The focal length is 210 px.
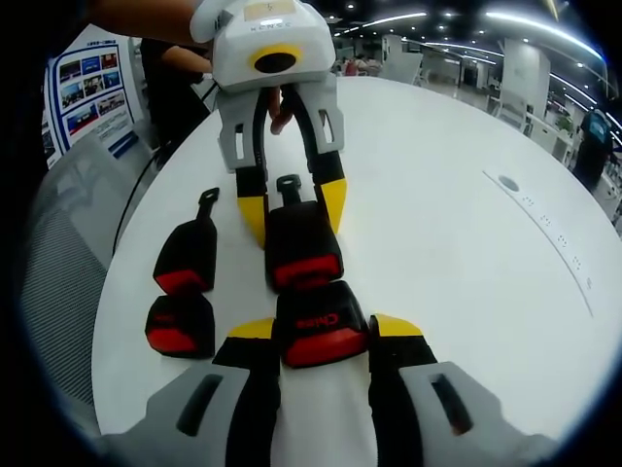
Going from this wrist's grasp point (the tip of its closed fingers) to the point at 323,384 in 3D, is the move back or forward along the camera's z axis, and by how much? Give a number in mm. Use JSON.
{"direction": "back", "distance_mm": 28}

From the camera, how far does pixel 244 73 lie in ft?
0.306

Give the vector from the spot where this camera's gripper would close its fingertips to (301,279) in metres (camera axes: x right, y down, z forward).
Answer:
(-0.013, -0.029, 0.006)

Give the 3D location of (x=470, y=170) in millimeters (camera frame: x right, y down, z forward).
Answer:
(236, -90, 239)

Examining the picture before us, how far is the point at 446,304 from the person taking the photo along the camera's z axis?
0.121m

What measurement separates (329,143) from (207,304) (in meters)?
0.159

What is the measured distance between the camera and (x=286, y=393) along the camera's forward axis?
0.094 m

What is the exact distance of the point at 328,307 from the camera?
0.364 feet

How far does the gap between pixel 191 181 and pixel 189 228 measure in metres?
0.170

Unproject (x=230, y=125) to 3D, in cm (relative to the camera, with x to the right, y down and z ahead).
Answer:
(-6.5, -7.8, 13.2)

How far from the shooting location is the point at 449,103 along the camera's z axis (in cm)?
61.1

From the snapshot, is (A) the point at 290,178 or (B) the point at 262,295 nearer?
(B) the point at 262,295

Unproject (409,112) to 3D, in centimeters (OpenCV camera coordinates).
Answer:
(25.4, -31.9, 45.1)

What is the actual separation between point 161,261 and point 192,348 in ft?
0.262

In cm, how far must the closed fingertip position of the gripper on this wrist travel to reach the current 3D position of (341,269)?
3.9

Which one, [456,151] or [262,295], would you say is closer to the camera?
[262,295]

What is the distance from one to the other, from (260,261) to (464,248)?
0.182 meters

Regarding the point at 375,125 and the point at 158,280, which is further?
the point at 375,125

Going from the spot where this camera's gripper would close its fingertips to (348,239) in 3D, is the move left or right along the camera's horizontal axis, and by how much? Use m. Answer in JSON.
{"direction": "right", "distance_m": 0.023}

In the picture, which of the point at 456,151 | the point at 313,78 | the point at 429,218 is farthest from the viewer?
the point at 456,151

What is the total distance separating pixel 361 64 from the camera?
372.1 centimetres

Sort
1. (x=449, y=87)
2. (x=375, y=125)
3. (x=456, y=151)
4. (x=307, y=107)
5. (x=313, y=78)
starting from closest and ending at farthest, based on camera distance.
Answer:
1. (x=313, y=78)
2. (x=307, y=107)
3. (x=456, y=151)
4. (x=375, y=125)
5. (x=449, y=87)

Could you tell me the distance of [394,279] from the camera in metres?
0.143

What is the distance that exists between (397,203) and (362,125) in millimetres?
250

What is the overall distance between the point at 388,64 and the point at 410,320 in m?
1.750

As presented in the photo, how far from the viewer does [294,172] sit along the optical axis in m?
0.260

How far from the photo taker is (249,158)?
5.66 inches
